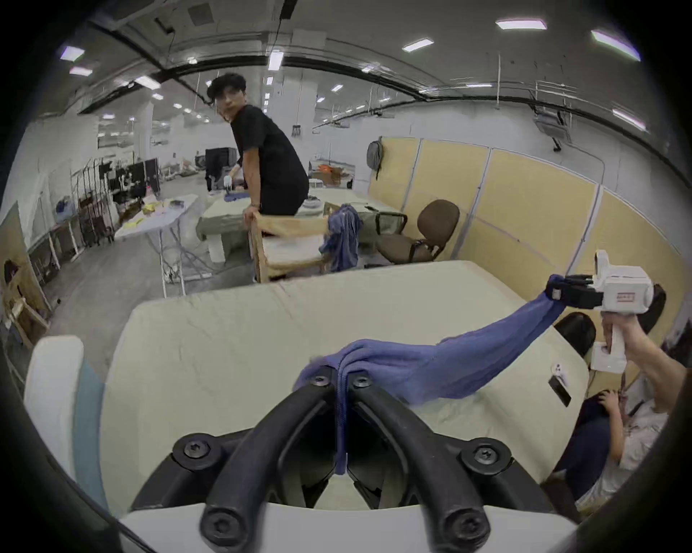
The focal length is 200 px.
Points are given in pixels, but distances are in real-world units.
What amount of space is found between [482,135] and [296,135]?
5.31 m

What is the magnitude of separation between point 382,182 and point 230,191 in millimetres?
2091

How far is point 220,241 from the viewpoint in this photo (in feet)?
5.33

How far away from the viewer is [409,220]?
233.7cm

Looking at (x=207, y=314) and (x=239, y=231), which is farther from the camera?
(x=239, y=231)

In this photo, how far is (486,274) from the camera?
1.17 metres

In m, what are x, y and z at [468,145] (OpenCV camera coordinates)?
(1.143, -1.241, 1.436)

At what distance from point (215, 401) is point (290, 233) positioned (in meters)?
0.72

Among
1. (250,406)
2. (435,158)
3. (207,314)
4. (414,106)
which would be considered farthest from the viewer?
(414,106)

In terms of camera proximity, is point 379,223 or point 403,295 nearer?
point 403,295

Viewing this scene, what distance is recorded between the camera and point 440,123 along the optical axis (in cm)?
507.0

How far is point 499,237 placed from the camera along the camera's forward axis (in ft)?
4.38

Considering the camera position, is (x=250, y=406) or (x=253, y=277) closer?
(x=250, y=406)

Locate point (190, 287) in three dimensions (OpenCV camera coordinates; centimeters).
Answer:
(-128.6, 8.3, 138.1)

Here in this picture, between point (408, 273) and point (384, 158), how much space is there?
2.39 m

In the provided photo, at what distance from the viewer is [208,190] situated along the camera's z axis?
304.5 cm

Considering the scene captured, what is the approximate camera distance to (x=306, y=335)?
0.62 metres

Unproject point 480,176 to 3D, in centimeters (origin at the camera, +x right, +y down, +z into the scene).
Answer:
(117.4, -88.1, 139.7)

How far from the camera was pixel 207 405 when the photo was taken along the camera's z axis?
36.8 centimetres

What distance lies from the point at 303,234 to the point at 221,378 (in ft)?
2.21

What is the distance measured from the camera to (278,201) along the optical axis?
1.04 m

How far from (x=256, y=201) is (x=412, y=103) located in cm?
805.1

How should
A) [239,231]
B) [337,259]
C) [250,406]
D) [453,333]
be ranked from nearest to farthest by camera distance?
[250,406], [453,333], [337,259], [239,231]
